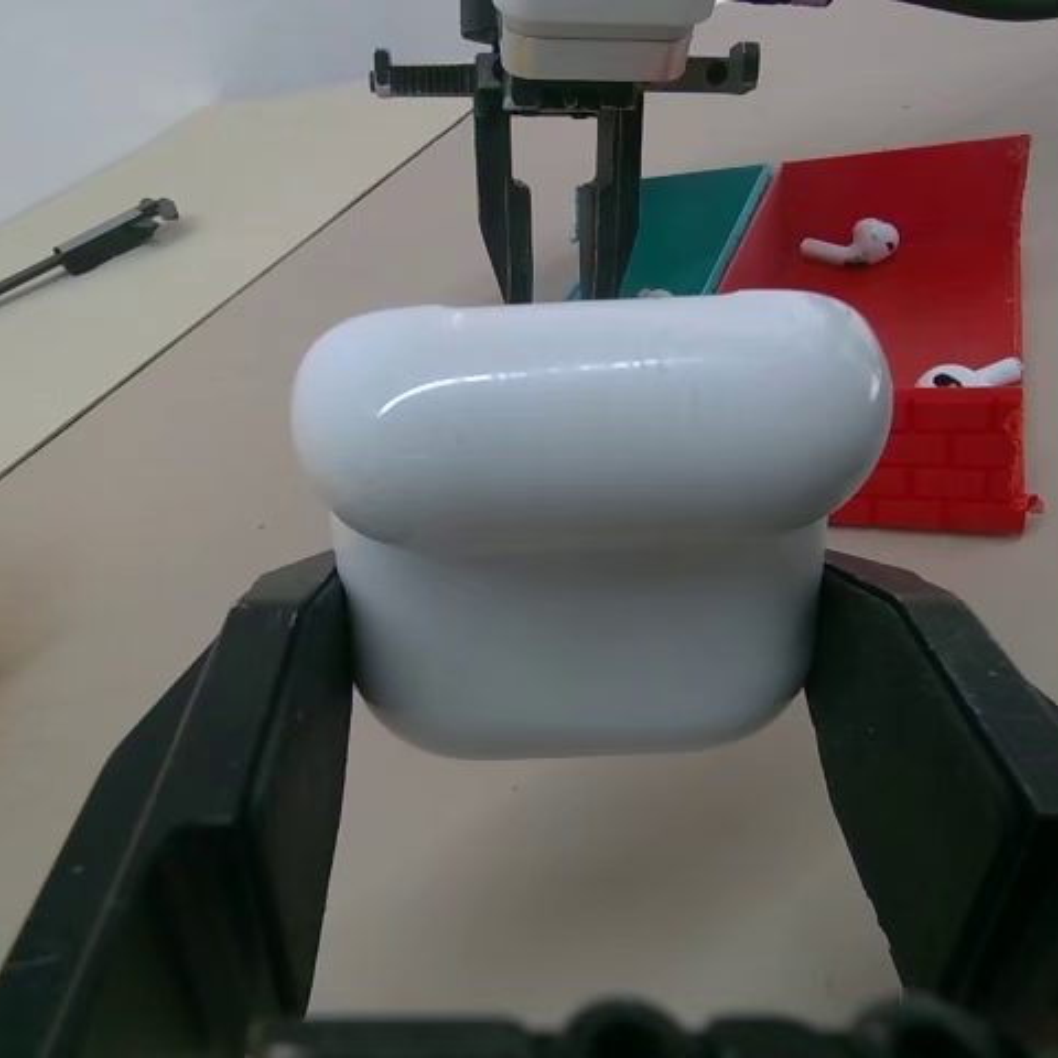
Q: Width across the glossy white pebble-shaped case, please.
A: Approximately 4.5 centimeters.
